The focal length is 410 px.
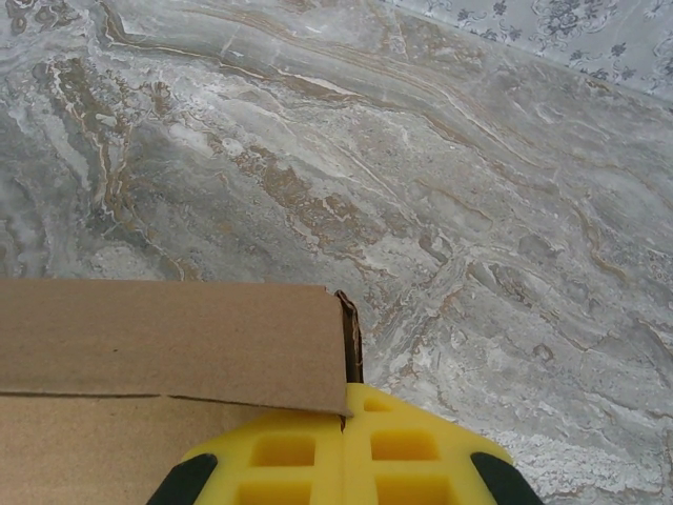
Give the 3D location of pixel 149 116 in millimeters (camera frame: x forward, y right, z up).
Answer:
(305, -141, 102)

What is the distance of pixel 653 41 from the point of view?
359 mm

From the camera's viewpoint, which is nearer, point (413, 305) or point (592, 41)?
point (413, 305)

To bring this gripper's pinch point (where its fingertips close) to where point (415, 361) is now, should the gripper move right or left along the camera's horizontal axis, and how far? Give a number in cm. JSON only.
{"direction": "right", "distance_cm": 5.0}

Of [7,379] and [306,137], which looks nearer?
[7,379]

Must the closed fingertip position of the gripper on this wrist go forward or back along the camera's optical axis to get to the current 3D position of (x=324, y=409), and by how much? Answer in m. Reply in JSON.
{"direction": "back", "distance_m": 0.020}

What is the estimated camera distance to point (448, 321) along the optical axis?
0.927 ft

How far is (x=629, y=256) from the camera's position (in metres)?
0.320

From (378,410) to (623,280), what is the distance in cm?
31.3

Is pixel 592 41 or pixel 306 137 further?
pixel 592 41

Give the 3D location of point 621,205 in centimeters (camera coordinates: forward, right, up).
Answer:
(33.5, 23.4, 3.9)

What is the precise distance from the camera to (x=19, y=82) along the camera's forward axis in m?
0.300

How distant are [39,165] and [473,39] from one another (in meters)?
0.371

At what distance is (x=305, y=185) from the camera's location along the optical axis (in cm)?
30.3

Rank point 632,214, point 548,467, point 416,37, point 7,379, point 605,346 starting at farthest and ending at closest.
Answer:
point 416,37, point 632,214, point 605,346, point 548,467, point 7,379

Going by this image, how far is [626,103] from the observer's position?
373 millimetres

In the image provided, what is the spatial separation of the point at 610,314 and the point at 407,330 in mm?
157

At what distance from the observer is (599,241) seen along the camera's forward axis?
1.051 feet

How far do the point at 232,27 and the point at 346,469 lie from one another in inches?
14.56

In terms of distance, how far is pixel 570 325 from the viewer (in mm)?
293

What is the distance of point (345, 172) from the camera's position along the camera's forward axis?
311 mm

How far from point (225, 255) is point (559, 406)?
0.247 metres

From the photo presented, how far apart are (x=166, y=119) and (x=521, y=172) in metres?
0.280

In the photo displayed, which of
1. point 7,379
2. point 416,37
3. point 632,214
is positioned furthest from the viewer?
point 416,37

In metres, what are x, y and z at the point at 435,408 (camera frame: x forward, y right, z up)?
(0.262, 0.063, -0.100)

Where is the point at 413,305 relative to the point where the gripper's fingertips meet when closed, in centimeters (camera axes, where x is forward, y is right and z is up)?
(19.0, 5.1, -0.1)

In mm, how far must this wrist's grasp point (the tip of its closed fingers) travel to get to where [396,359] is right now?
184
